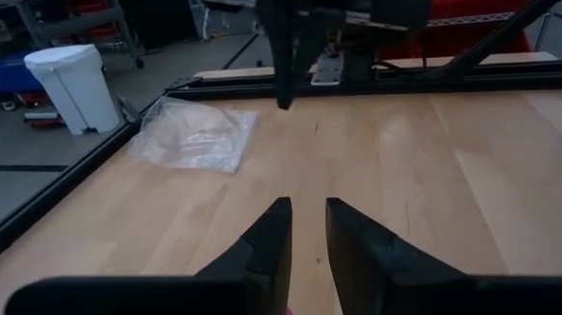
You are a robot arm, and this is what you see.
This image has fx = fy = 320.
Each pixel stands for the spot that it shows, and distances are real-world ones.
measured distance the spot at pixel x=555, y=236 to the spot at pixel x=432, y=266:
28.5 centimetres
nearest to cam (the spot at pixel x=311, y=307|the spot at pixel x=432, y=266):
the spot at pixel x=432, y=266
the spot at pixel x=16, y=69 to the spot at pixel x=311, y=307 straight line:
306.6 centimetres
